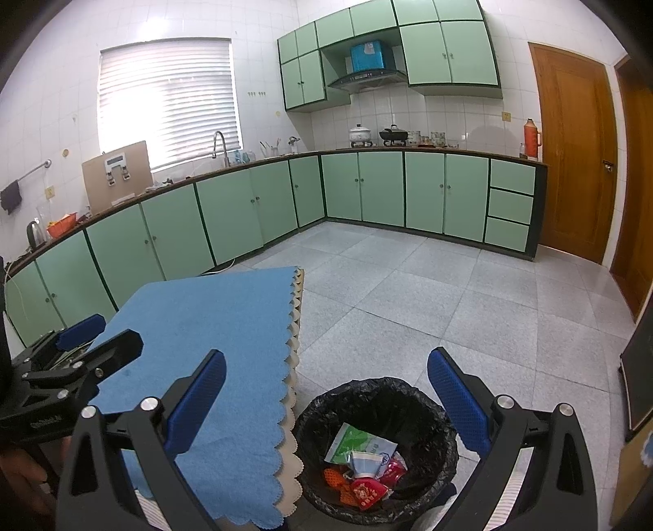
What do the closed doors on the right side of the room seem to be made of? They seem to be made of wood.
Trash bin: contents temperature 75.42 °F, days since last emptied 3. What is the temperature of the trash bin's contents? The temperature of the trash bin's contents is 75.42 °F.
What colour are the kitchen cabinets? Light green
is the floor tiles at (x=429, y=302) more distant from the lens than the trash bin at (x=445, y=445)
(yes/no) Yes.
Which is further into the scene, point (x=269, y=237) or point (x=491, y=306)? Out of point (x=269, y=237) and point (x=491, y=306), the one further from the camera is point (x=269, y=237).
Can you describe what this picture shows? It shows a kitchen with a curved run of cabinets and a tiled floor, with a cloth-covered surface and an open bin of rubbish in the foreground between gripper jaws.
Give me the range from the camera to point (x=255, y=168). The estimated depth of point (x=255, y=168) from the camera is 1.89 meters.
Work out how far point (x=387, y=362) is from the camera's viewpoint. In this image, the depth of point (x=387, y=362) is roughly 0.97 meters.
